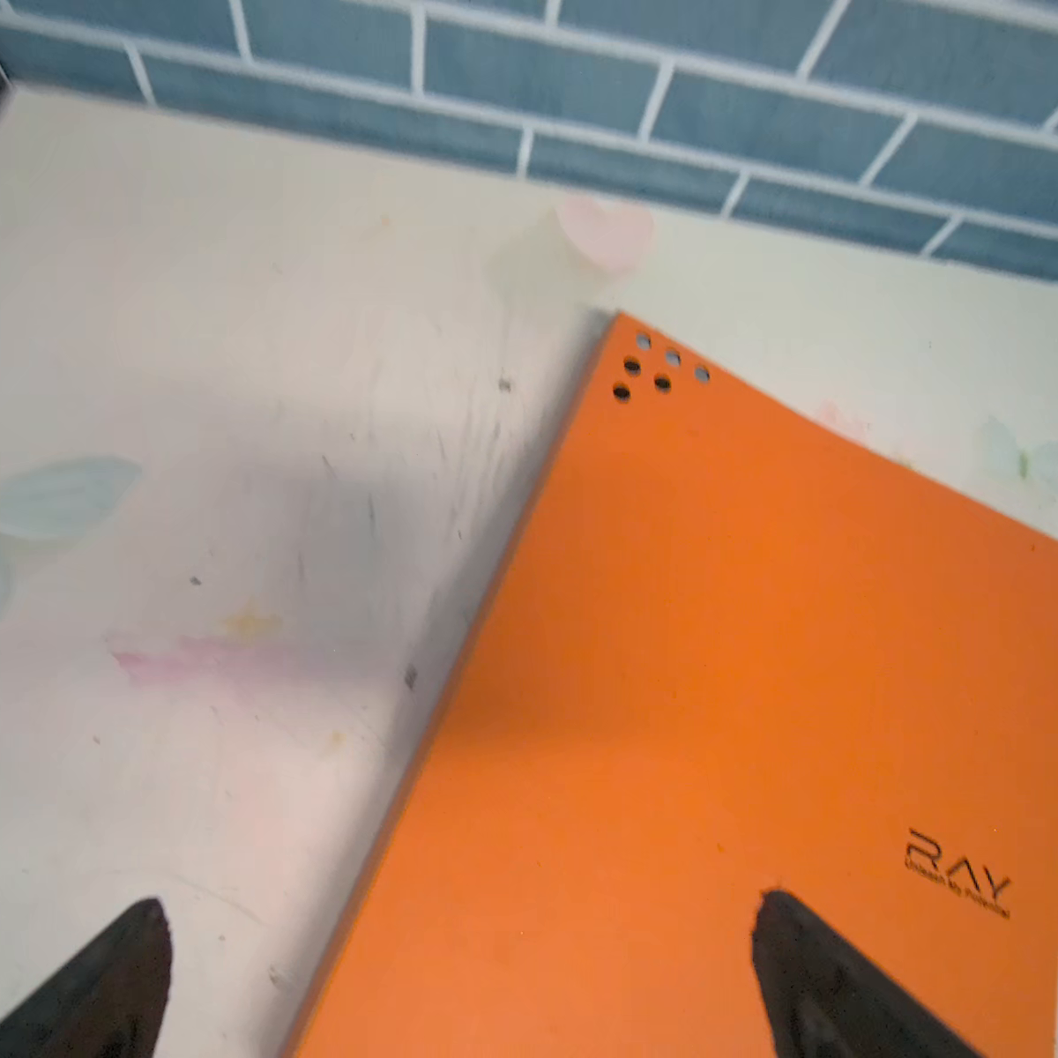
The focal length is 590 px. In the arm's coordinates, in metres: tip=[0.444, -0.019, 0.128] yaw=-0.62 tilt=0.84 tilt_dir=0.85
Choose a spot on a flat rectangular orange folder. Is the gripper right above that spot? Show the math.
Flat rectangular orange folder: at (733, 686)
Spot straight below the gripper: (415, 867)
Error right in the picture ≈ 0.119 m
Error up in the picture ≈ 0.055 m
Picture right, in the arm's axes = (cos(yaw), sin(yaw)) = (cos(-0.62), sin(-0.62)) = (0.814, -0.581)
Picture up, in the arm's axes = (-sin(yaw), cos(yaw)) = (0.581, 0.814)
Move = error right · picture right + error up · picture up = 0.119 · (0.814, -0.581) + 0.055 · (0.581, 0.814) = (0.129, -0.024) m
Target = tip + move = (0.444, -0.019) + (0.129, -0.024) = (0.573, -0.043) m
Length of the move = √(0.129² + (-0.024)²) = 0.131 m
Lined up (within 0.02 m)? 0.131 ≥ 0.02, so no
